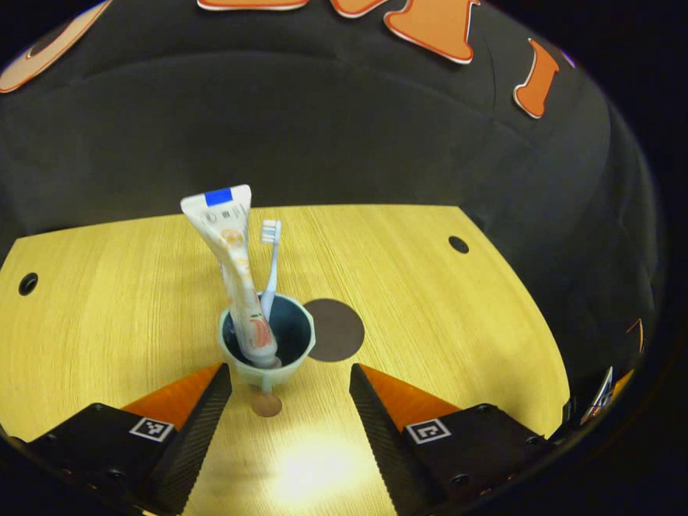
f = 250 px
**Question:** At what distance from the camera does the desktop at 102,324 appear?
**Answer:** 18.4 centimetres

